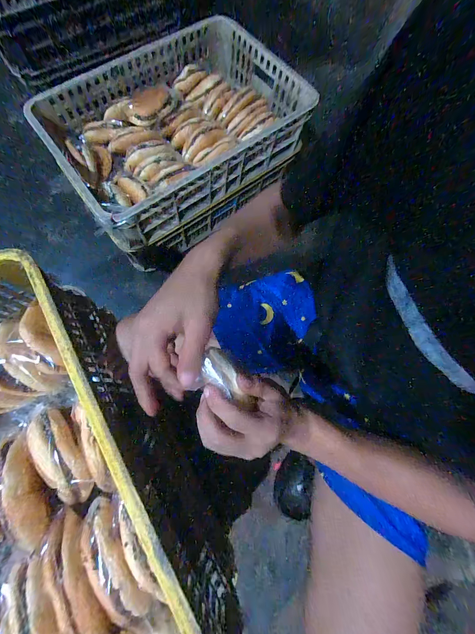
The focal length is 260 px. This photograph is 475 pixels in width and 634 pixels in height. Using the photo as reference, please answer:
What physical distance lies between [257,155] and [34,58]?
81.6 centimetres

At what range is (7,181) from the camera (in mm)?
538

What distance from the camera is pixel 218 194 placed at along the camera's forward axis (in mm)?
662

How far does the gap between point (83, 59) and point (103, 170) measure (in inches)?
21.33

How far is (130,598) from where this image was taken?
0.310m

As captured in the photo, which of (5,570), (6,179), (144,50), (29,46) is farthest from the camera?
(29,46)

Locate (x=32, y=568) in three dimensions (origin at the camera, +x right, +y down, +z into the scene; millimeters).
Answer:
(-249, 298, 317)

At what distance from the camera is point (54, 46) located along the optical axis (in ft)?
2.348

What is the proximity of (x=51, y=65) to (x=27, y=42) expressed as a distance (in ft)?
0.263

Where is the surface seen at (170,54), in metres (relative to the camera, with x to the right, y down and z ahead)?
(-0.189, -0.725, 0.660)

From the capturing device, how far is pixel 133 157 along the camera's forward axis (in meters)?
0.623

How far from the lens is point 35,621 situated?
0.967ft

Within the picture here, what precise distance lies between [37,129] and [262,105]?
0.574m

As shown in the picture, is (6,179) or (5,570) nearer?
(5,570)

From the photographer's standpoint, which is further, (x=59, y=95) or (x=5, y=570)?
(x=59, y=95)

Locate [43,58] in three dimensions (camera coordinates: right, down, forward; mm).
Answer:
(-620, -825, 738)

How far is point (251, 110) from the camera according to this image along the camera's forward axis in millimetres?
697

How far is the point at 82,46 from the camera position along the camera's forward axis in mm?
740

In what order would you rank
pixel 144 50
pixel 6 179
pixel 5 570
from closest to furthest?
pixel 5 570 < pixel 6 179 < pixel 144 50

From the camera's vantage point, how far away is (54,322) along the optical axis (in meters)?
0.308

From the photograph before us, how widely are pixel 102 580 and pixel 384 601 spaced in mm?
820

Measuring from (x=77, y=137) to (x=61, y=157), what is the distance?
102mm
